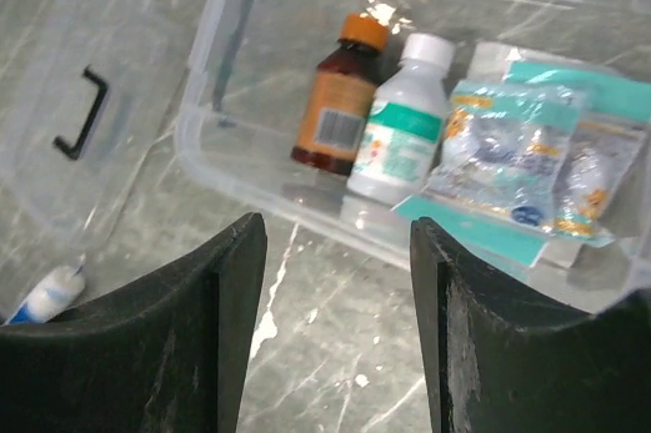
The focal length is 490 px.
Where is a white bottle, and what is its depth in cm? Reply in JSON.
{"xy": [410, 111], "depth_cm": 27.4}
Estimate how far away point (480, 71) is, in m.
0.30
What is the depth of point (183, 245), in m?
0.40
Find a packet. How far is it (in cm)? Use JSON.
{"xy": [510, 130], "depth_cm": 25.4}
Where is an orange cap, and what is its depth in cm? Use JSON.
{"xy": [365, 30], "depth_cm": 30.1}
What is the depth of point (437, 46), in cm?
28.2
